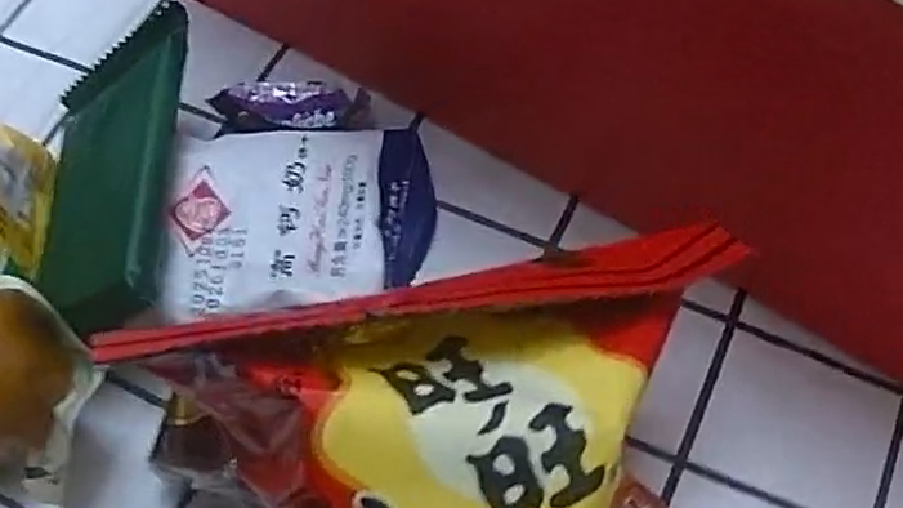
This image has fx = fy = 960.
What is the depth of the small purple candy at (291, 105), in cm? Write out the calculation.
Actual size ~ 4.0 cm
Opposite edges: (210, 108), (367, 103)
Apparent size = sqrt((367 - 210)**2 + (108 - 103)**2) = 157 px
Depth = focal length * actual size / apparent size = 960 * 4.0 / 157 = 24.5 cm
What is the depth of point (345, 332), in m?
0.150
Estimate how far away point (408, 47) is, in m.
0.231
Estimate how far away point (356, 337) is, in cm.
14.9
